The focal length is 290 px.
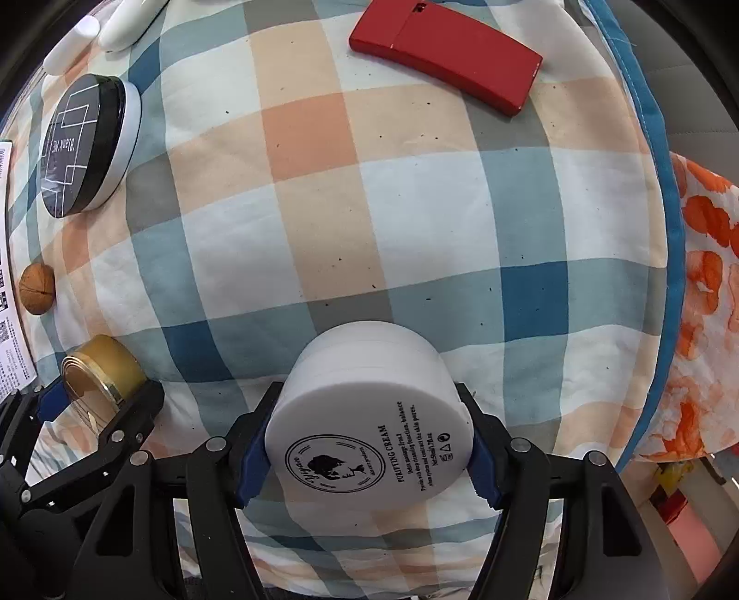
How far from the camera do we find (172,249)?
0.10 metres

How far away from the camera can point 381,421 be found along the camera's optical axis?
7.5 centimetres

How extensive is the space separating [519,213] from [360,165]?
6.4cm

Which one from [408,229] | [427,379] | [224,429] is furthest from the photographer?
[224,429]

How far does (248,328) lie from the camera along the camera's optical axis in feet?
0.37

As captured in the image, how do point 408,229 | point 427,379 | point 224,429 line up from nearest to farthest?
point 427,379 → point 408,229 → point 224,429

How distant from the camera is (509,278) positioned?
104 mm

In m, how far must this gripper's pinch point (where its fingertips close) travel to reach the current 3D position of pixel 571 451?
0.14

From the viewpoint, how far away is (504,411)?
12.6 centimetres

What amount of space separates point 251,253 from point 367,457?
0.08m

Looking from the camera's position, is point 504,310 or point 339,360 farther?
point 504,310

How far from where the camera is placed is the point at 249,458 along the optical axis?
0.07 m

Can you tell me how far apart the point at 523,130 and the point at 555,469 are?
0.405 feet

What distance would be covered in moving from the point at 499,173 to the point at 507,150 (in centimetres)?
1.2

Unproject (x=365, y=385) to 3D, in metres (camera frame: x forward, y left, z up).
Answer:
(0.071, 0.000, -0.018)

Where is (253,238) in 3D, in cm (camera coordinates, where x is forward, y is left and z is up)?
(10.0, 4.3, 2.9)

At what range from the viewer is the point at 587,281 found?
0.10 meters

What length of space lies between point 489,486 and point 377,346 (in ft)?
0.18

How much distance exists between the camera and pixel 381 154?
0.09m

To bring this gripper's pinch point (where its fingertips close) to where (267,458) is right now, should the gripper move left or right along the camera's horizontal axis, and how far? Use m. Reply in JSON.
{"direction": "left", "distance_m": 0.035}

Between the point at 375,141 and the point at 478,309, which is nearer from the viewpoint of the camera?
the point at 375,141

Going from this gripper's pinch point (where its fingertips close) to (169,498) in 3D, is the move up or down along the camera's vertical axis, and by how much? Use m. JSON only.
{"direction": "down", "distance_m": 0.019}

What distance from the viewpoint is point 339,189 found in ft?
0.31

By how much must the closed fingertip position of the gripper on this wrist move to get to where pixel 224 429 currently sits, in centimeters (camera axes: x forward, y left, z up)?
(0.0, 7.7, -2.5)

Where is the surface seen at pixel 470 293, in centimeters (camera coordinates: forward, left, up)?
(10.7, -4.1, 0.9)

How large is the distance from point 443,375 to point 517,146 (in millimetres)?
93
